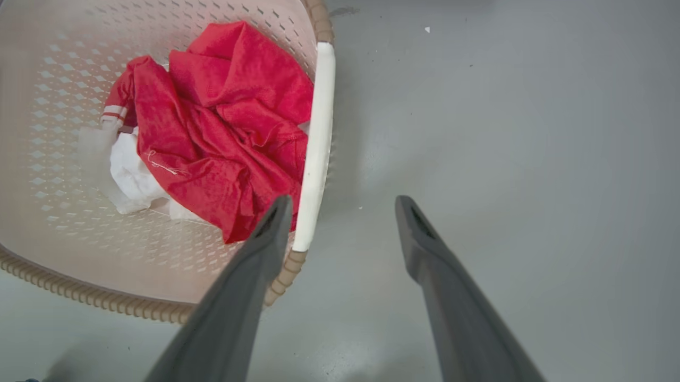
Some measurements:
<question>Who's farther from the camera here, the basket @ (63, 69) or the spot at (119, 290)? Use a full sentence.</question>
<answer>As for the basket @ (63, 69) and the spot at (119, 290), the farther away is the basket @ (63, 69).</answer>
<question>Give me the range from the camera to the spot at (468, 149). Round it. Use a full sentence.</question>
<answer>The spot at (468, 149) appears at a camera distance of 29 centimetres.</answer>
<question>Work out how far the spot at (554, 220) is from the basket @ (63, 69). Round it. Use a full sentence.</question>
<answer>The straight-line distance between the spot at (554, 220) and the basket @ (63, 69) is 55 centimetres.</answer>
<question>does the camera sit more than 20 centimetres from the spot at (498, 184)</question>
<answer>Yes</answer>
